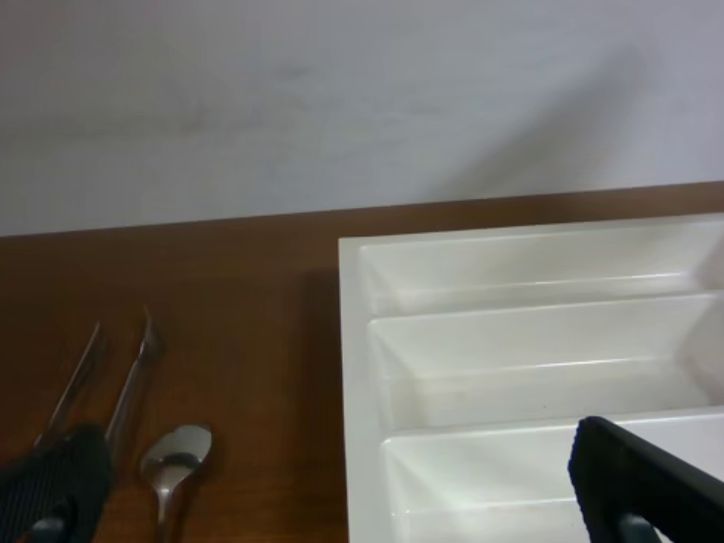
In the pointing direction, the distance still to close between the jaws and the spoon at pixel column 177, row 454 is 152 mm.
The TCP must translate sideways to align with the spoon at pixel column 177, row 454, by 104 mm to the left.
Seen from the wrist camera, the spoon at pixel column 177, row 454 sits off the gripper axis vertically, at 163 mm down.
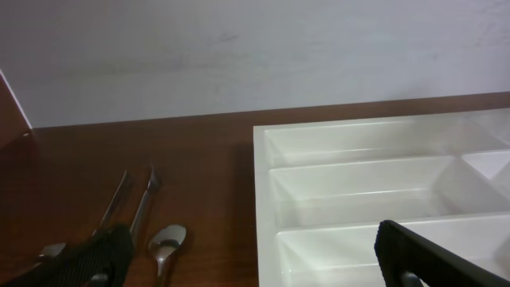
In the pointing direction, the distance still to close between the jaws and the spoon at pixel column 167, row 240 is 153 mm.
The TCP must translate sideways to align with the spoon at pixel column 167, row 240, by 104 mm to the left.
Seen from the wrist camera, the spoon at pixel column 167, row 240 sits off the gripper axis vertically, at 164 mm down.
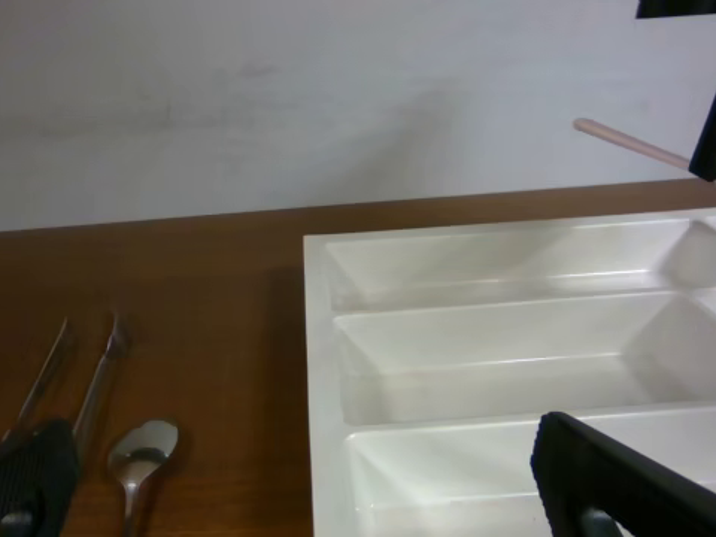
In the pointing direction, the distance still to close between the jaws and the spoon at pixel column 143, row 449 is 152 mm.
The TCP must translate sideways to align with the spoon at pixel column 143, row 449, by 104 mm to the left.
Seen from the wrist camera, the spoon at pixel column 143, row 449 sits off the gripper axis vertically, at 163 mm down.
